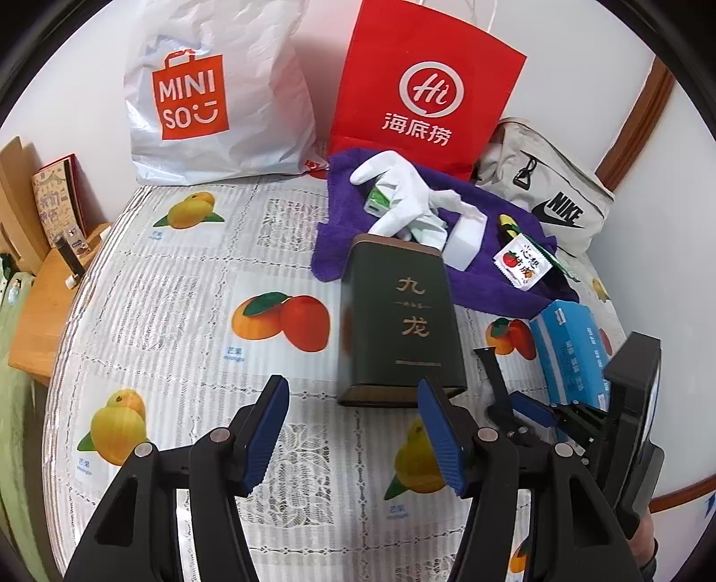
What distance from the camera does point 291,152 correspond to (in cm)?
29.4

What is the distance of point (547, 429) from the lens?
0.221 meters

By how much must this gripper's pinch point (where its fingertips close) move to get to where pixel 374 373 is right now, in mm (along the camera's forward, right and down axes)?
(22, 12, 0)

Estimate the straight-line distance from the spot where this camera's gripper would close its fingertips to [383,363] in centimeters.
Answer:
3.2

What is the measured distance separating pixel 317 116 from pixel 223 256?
265mm

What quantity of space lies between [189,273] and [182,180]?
0.154 m

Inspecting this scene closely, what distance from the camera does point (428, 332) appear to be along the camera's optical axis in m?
0.174

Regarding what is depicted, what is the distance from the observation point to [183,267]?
226 mm

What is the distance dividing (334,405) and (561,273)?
340 millimetres

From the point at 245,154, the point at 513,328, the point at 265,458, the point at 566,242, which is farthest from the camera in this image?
the point at 566,242

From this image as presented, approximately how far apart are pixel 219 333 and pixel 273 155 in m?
0.216

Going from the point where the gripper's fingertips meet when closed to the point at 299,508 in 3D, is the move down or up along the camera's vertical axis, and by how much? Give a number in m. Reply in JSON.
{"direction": "down", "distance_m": 0.100}

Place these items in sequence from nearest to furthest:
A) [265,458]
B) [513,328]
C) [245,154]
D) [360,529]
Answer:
[265,458], [360,529], [245,154], [513,328]

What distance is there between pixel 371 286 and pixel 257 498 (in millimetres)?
168

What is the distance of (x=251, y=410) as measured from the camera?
0.295ft

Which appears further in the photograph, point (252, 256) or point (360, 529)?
point (252, 256)

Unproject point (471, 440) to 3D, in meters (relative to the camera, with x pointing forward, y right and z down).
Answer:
(0.074, 0.037, 0.041)

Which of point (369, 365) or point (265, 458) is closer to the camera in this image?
point (265, 458)

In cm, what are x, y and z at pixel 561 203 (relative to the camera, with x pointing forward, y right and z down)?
(36.2, 37.4, -19.3)

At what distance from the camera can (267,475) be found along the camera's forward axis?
0.159 meters

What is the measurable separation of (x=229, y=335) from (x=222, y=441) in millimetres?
149

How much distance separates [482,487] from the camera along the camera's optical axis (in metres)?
0.055

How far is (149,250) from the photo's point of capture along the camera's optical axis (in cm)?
22.4

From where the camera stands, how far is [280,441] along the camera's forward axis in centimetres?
17.4

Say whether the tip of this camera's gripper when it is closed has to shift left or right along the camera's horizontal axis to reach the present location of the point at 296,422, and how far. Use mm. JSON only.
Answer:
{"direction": "left", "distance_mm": 41}

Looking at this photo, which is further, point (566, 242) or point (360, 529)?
point (566, 242)

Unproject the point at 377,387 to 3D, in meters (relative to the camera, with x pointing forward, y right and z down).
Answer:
(0.152, 0.013, 0.043)
